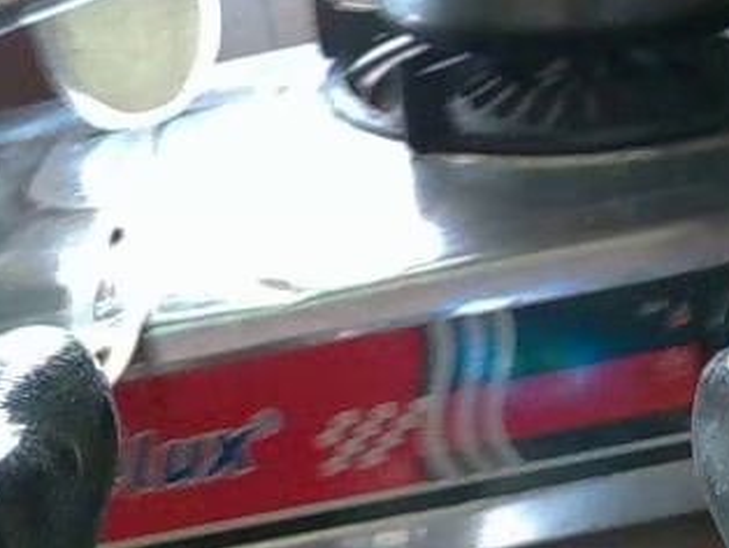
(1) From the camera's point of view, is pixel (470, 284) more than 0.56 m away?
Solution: no
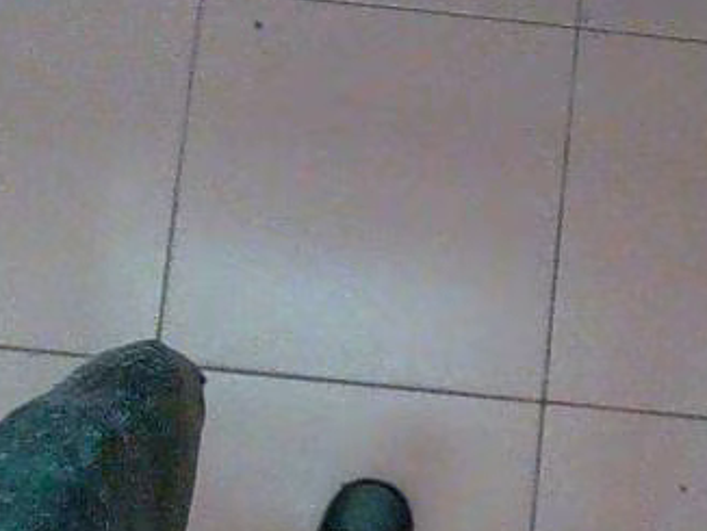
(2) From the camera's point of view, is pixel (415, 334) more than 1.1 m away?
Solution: no
